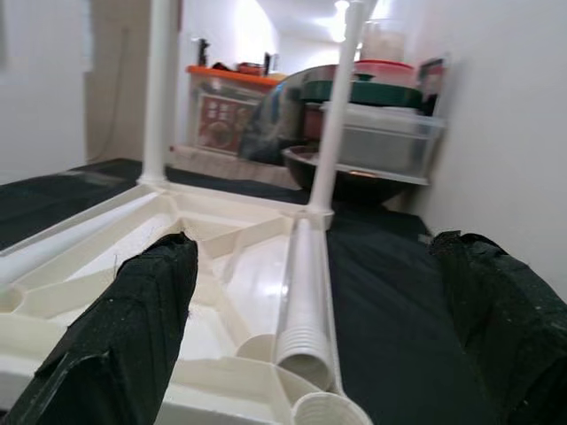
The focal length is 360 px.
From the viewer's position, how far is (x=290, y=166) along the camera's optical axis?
0.956m

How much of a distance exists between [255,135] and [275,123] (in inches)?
3.03

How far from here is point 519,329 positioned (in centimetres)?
6.7

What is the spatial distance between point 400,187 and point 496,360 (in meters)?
0.843

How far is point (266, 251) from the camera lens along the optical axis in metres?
0.487

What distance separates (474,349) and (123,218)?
49.2 centimetres

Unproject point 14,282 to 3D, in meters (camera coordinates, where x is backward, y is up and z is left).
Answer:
(-0.321, -0.064, 0.242)

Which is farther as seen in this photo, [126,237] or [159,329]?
[126,237]

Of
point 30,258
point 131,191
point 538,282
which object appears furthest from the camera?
point 131,191

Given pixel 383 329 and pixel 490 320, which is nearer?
pixel 490 320

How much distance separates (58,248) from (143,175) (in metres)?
0.309

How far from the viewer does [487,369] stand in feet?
0.255

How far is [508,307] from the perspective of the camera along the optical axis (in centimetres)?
7.1

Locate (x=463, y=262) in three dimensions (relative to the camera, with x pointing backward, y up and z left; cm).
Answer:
(-8.8, -1.3, -4.4)

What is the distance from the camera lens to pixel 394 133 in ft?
2.672

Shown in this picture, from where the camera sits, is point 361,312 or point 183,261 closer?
point 183,261

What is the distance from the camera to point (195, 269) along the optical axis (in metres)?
0.104

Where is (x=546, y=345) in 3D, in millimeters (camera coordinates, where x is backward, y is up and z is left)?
(-62, -23, -45)

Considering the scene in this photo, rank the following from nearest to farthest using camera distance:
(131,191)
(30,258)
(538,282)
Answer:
(538,282) → (30,258) → (131,191)

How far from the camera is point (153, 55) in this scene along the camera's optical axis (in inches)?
23.90

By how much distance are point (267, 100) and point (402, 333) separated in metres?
0.947

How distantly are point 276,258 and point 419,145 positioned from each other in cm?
51.2

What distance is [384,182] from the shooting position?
846 mm
